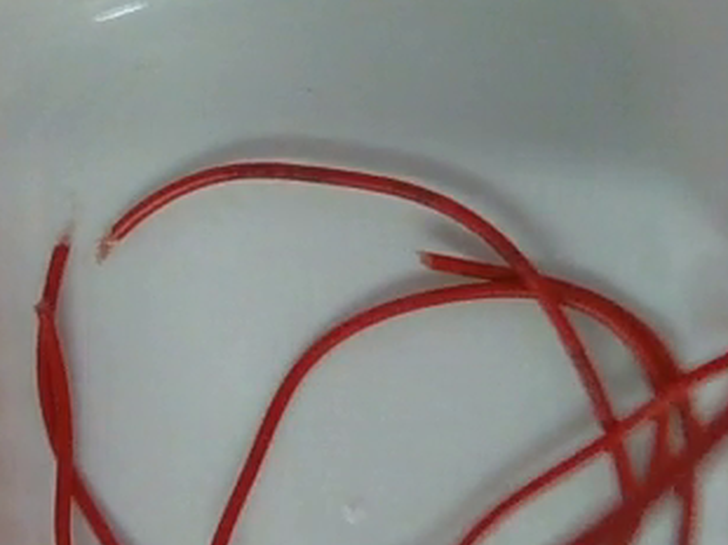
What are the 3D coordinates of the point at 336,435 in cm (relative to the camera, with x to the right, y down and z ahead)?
(-0.6, 3.3, 18.3)

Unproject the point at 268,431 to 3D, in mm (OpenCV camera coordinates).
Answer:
(-19, 32, 182)

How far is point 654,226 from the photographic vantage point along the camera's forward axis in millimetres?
181

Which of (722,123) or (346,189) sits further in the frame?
(346,189)

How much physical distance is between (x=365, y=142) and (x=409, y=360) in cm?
4.4

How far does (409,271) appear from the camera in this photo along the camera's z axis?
184mm

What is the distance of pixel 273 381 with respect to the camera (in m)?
0.184

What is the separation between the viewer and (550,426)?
18.1 centimetres

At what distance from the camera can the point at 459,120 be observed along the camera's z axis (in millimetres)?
186

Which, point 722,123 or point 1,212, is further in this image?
point 1,212

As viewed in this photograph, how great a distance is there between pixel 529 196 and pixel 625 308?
1.11 inches

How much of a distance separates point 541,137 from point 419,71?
27 millimetres

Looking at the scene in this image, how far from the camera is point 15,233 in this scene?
0.609 ft

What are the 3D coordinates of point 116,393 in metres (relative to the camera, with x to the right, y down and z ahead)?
(-0.052, 0.025, 0.185)

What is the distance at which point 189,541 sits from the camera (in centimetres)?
18.2

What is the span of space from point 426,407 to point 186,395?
4.9 cm

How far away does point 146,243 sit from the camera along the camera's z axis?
0.187m

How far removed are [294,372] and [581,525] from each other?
0.207ft

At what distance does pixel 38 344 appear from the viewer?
7.24 inches

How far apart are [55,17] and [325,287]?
2.89 inches
